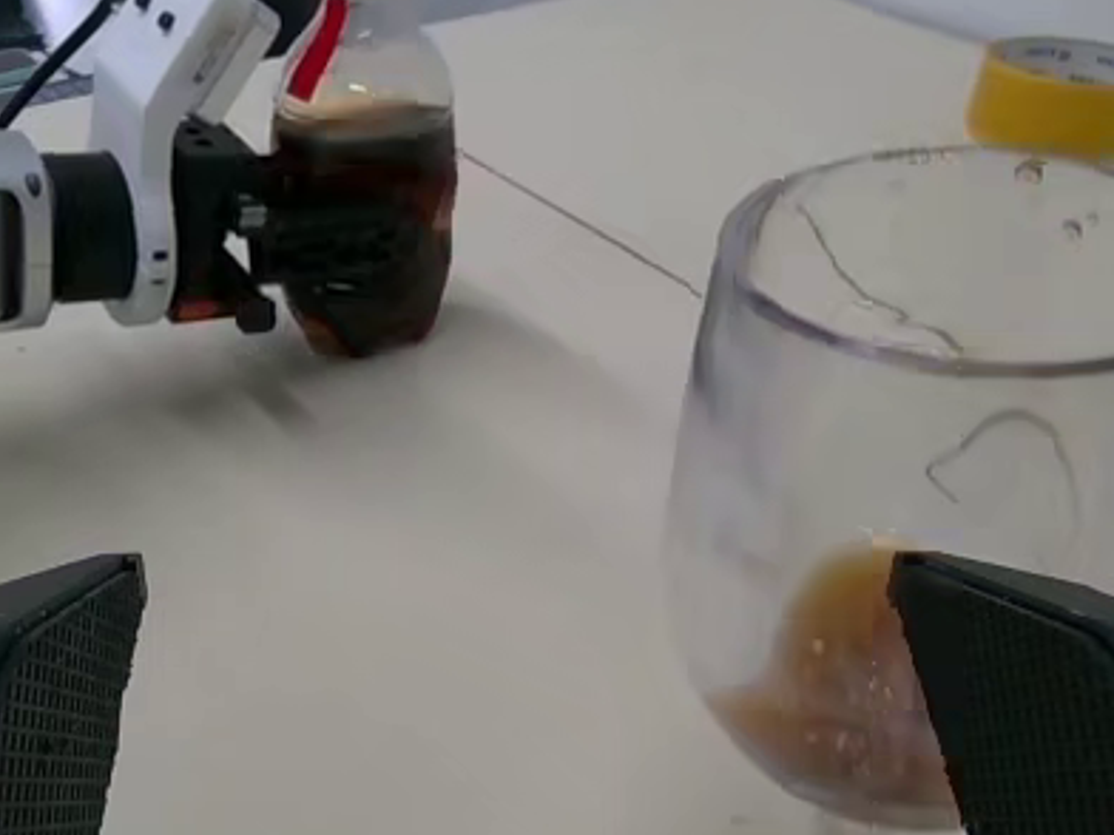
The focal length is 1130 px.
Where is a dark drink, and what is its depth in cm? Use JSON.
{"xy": [370, 168], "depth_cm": 40.6}
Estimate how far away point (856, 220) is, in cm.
18.4
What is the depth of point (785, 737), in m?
0.17
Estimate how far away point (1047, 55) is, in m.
0.61
